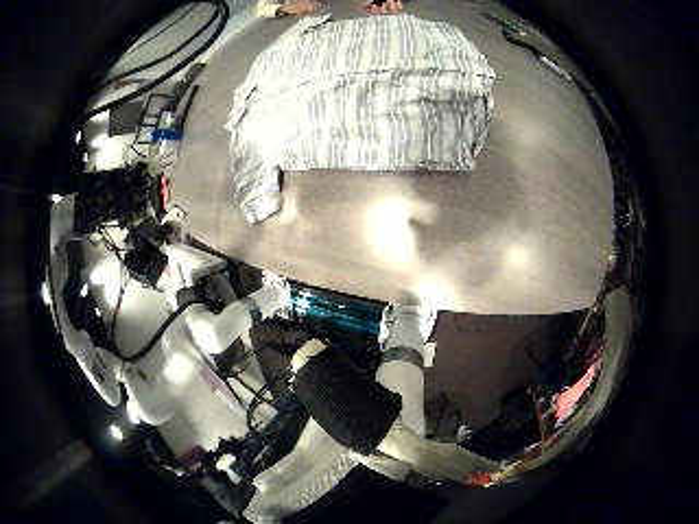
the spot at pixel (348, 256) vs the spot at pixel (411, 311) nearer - the spot at pixel (348, 256)
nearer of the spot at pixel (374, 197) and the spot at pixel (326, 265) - the spot at pixel (374, 197)
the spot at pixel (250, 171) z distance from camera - 37 cm
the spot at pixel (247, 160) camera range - 37 cm
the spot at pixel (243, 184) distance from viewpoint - 39 cm
